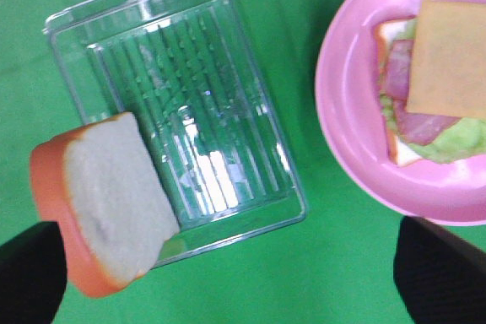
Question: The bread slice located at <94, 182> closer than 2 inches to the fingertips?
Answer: no

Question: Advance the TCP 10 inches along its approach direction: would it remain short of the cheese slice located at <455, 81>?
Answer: no

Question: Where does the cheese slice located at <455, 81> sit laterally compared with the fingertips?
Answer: right 6.4 inches

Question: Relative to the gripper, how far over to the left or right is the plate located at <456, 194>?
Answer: right 7.2 inches

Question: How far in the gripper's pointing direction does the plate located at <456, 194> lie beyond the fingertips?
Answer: roughly 7.5 inches

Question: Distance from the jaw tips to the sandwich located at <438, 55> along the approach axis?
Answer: roughly 7.8 inches

